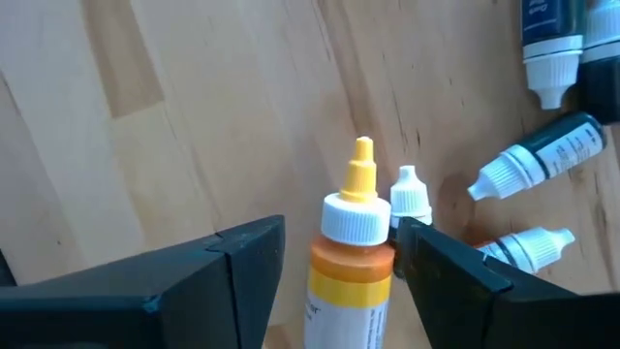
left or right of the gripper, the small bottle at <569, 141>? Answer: right
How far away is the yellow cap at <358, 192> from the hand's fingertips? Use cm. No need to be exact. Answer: 2
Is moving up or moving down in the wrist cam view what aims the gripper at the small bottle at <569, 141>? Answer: up
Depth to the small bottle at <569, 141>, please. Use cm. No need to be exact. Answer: 11
